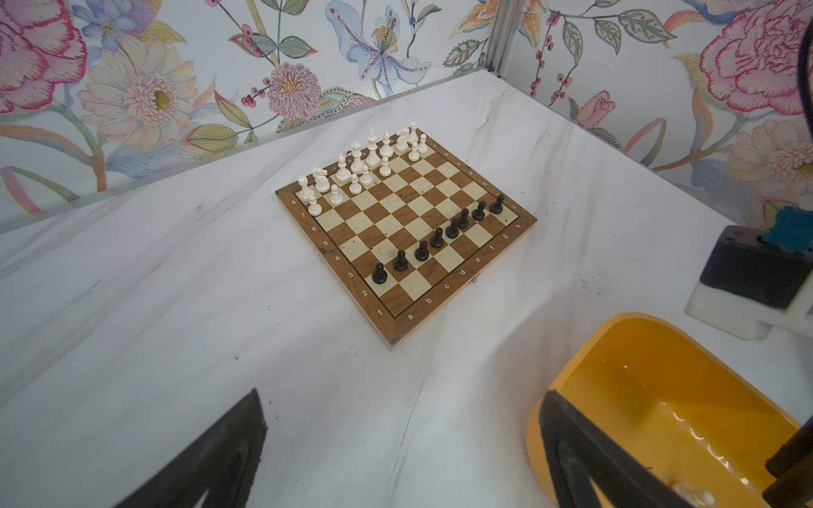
In this view, are the fingertips located to the right of the board located at (379,223)? Answer yes or no. Answer: Yes
Seen in this image, does the white plastic pawn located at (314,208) lie left or right of the gripper? Answer: Left
